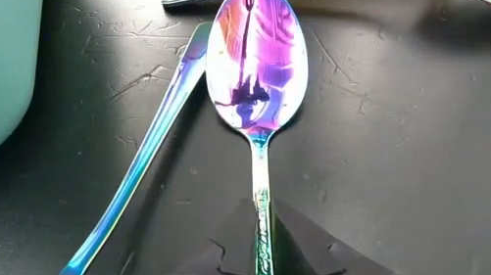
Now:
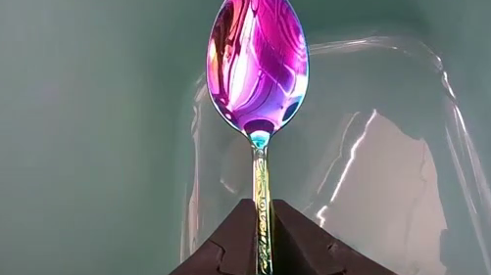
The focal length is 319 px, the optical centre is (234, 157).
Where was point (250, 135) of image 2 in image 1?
moved
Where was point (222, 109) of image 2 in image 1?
moved
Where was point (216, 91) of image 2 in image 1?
moved
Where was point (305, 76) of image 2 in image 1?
moved
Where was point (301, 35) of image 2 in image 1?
moved
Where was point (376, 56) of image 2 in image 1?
out of view
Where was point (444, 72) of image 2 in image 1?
out of view
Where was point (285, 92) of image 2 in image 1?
moved
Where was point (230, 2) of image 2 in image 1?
moved
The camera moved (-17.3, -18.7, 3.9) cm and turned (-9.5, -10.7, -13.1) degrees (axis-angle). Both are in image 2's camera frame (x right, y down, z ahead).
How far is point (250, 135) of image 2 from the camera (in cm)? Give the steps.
Same point in image 1: it moved, so can't triangulate
Depth ≈ 10.9 cm
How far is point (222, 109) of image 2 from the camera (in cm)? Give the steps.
Same point in image 1: it moved, so can't triangulate
Depth ≈ 11.3 cm
